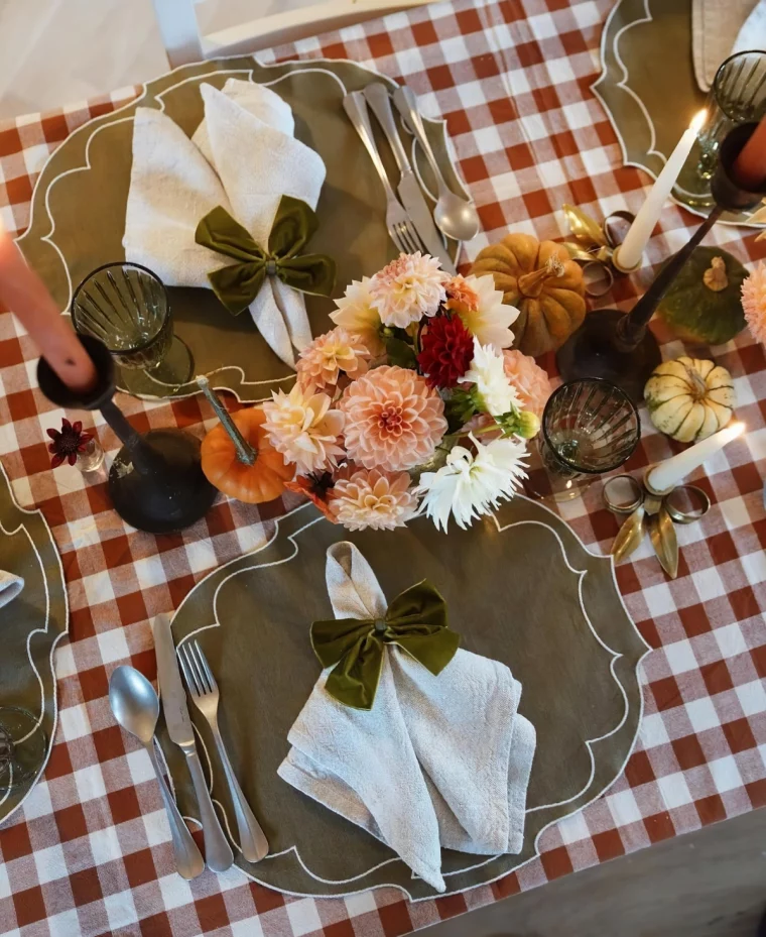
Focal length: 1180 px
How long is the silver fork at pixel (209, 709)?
~19.9 cm

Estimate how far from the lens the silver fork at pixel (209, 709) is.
~102.8 cm

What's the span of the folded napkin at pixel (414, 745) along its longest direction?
~28.5 cm

